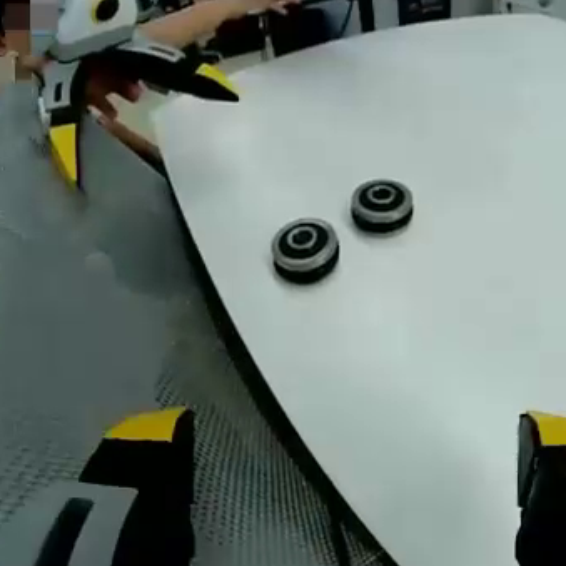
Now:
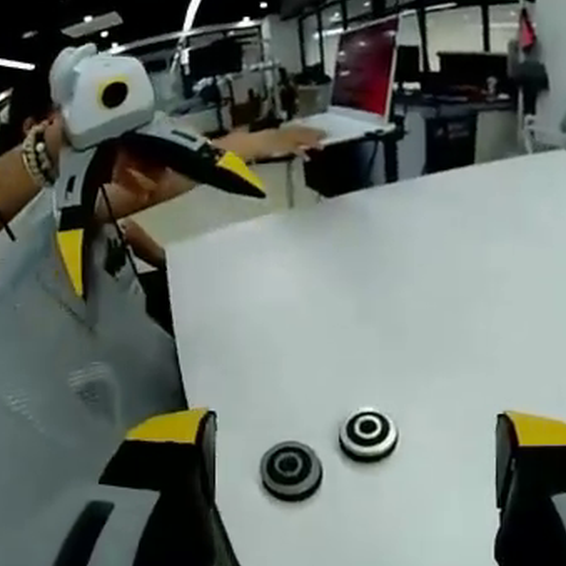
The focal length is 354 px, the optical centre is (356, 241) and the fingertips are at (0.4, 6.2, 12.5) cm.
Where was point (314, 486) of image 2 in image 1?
[331, 259]
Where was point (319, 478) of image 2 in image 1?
[335, 250]
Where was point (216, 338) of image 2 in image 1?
[212, 162]
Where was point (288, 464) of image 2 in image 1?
[301, 237]
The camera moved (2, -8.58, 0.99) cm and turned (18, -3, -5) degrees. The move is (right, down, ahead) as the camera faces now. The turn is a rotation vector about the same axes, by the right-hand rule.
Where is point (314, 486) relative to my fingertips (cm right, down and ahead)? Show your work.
In image 1: (331, 259)
Lens distortion: too large to triangulate
Depth: about 19.3 cm
Right of the camera: about -2.8 cm
Down from the camera: about 16.3 cm
From the fingertips = (right, down, depth) - fingertips = (-2.8, 16.3, 19.3) - (0.4, 6.2, 12.5) = (-3.2, 10.1, 6.8) cm
Would the fingertips close on that exact spot? no
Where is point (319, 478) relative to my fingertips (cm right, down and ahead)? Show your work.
In image 1: (335, 250)
Lens distortion: too large to triangulate
Depth: about 19.9 cm
Right of the camera: about -2.5 cm
Down from the camera: about 16.0 cm
From the fingertips = (right, down, depth) - fingertips = (-2.5, 16.0, 19.9) - (0.4, 6.2, 12.5) = (-2.9, 9.8, 7.4) cm
Would the fingertips close on that exact spot? no
